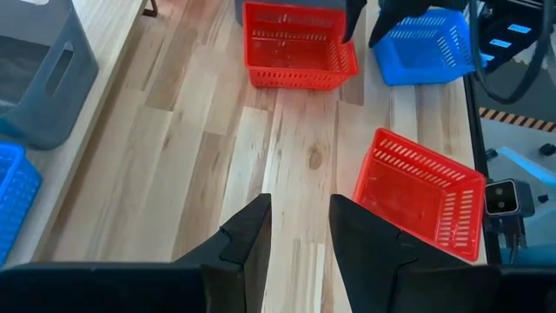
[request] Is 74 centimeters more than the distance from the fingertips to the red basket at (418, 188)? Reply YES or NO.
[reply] YES.
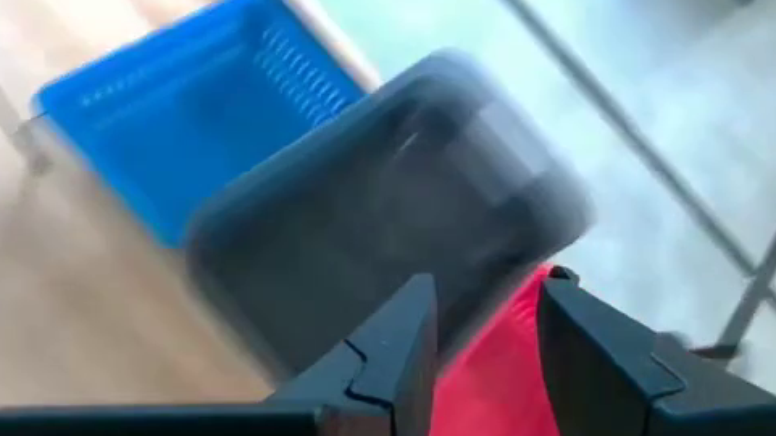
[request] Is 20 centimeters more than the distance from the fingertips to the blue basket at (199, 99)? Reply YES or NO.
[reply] NO.
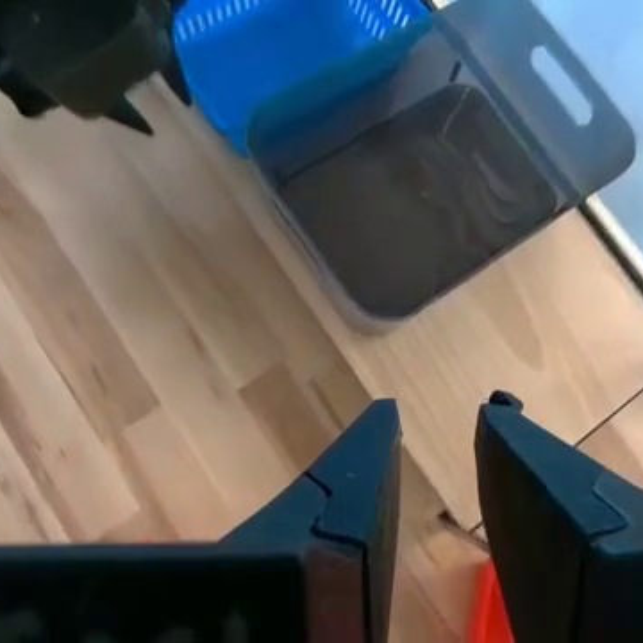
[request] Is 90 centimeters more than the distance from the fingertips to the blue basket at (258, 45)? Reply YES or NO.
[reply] YES.
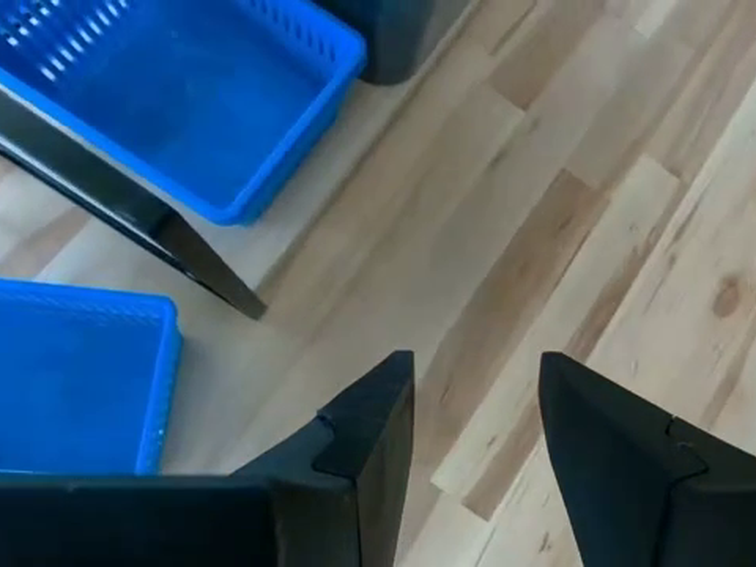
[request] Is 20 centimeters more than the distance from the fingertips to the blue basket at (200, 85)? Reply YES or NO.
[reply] NO.
